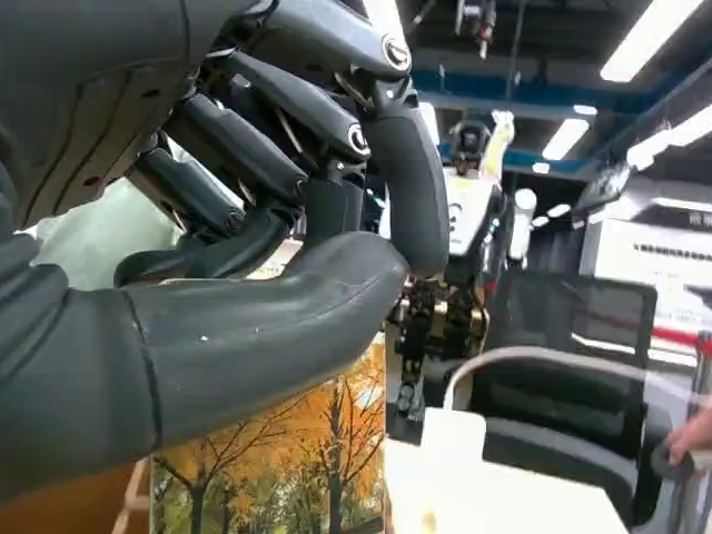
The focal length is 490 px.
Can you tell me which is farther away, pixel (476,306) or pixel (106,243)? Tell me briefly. Pixel (476,306) sits farther back.
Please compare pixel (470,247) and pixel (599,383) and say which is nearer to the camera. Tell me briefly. It's pixel (599,383).
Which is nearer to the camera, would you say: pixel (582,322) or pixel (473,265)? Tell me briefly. pixel (582,322)
